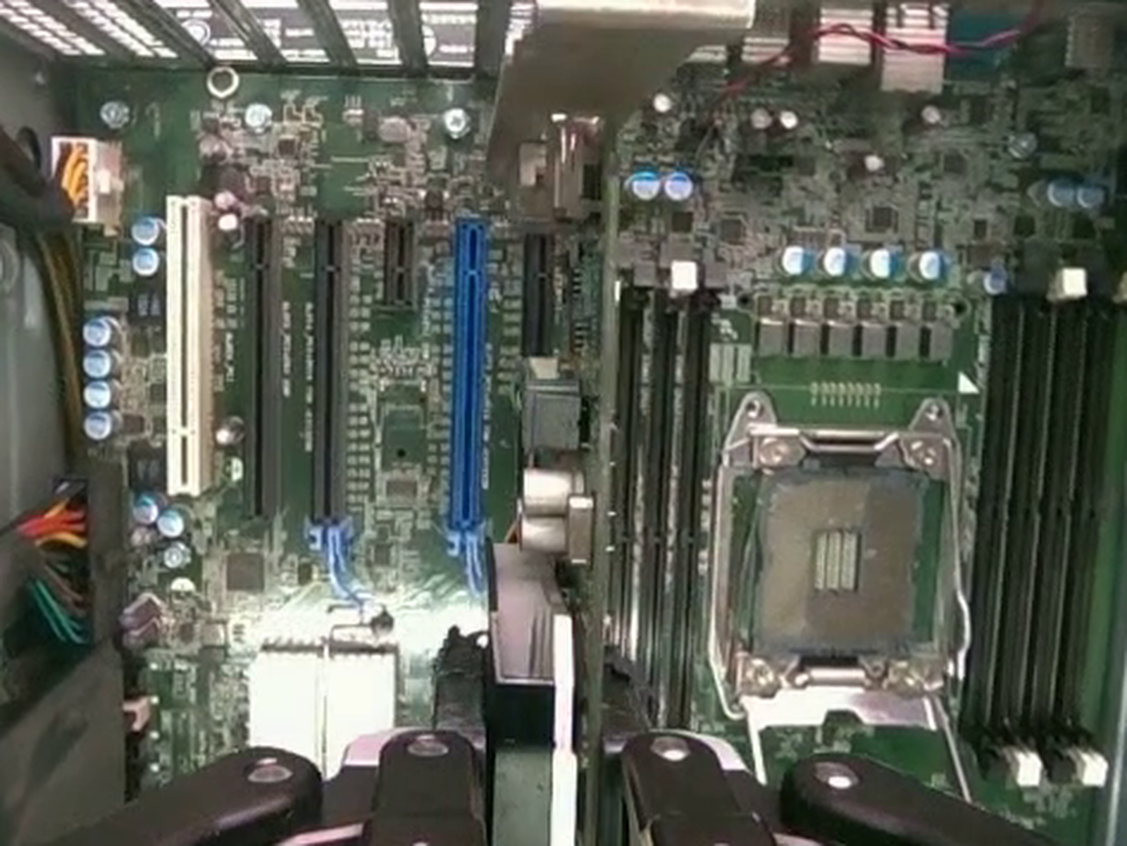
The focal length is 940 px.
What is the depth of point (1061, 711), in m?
0.292
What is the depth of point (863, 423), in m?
0.287
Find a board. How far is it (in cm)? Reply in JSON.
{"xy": [844, 277], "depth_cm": 28.2}
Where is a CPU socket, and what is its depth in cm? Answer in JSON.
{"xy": [830, 561], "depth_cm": 29.1}
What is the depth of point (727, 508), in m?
0.287
